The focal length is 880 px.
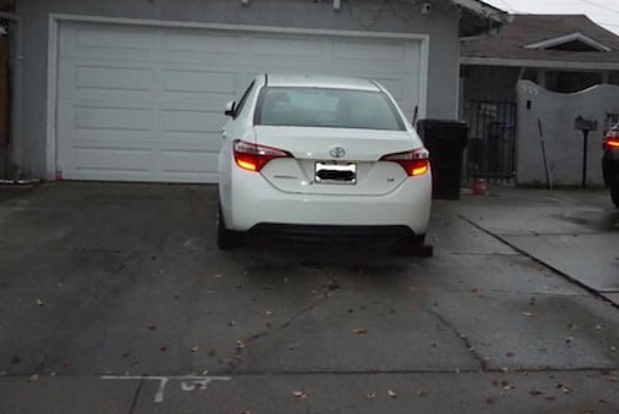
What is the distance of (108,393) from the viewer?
473cm

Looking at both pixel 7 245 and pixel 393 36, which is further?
pixel 393 36

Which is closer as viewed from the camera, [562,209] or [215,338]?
[215,338]

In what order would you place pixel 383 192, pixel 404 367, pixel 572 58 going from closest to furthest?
1. pixel 404 367
2. pixel 383 192
3. pixel 572 58

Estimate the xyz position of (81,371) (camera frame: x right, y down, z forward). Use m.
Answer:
(-1.28, 0.93, 5.05)

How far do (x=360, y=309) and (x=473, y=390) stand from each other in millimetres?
1590

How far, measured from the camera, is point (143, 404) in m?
4.56

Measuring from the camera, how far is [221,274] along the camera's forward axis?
7179 millimetres

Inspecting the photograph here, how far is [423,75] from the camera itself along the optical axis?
12800 mm

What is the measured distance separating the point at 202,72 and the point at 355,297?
22.0 feet

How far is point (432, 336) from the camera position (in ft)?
18.7

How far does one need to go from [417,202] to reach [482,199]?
5.16 metres

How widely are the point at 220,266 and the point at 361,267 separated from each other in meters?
1.20

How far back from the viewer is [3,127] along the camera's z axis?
12115 millimetres

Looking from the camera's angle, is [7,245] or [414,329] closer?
[414,329]

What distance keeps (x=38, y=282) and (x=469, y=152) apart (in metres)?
10.6

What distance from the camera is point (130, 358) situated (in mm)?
5247

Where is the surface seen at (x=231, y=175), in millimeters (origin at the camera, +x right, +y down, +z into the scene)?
(-633, -260, 7173)

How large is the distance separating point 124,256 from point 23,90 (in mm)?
5312

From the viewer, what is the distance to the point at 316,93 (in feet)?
26.4

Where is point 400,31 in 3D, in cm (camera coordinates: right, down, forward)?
(133, -257, 1267)

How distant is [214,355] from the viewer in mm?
5309

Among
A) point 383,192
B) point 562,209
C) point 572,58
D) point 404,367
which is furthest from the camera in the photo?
point 572,58
